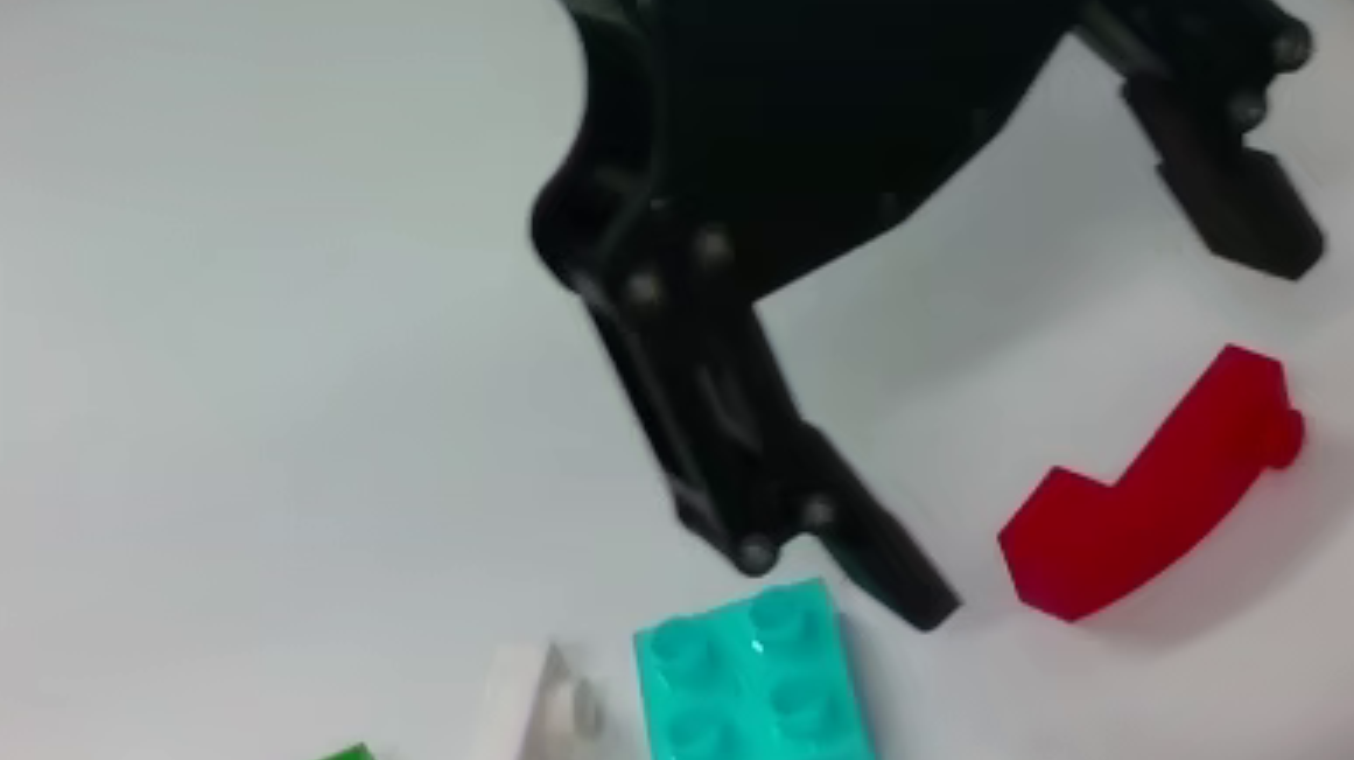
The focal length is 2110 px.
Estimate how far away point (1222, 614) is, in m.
0.31
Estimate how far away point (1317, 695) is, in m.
0.29
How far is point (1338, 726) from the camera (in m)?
0.29
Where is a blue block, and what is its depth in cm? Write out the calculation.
Location: (743, 684)
Opposite edges: (648, 735), (853, 675)
Size in the image = √((853 − 648)² + (735 − 675)²) = 214 px
True size ≈ 3.2 cm
Distance = focal length × true size ÷ size in the image = 2110 × 3.2 ÷ 214 = 31.6 cm
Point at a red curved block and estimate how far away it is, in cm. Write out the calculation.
Location: (1086, 541)
Opposite edges: (1016, 586), (1287, 393)
Size in the image = √((1287 − 1016)² + (586 − 393)²) = 333 px
True size ≈ 5.0 cm
Distance = focal length × true size ÷ size in the image = 2110 × 5.0 ÷ 333 = 31.7 cm
